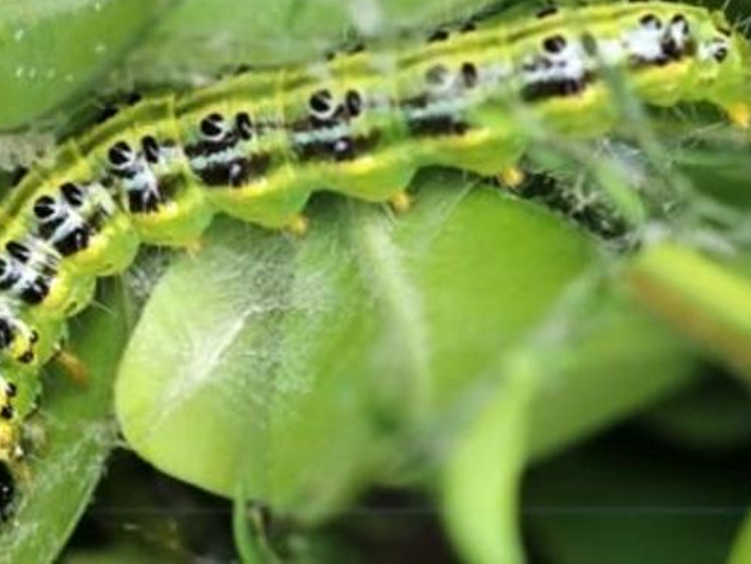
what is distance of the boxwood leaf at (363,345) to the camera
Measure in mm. 112 millimetres
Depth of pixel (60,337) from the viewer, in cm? 12.2 centimetres
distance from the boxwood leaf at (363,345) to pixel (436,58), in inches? 0.4 inches
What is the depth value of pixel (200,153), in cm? 11.8 centimetres
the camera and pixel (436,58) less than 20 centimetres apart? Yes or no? yes
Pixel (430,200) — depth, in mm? 116 millimetres
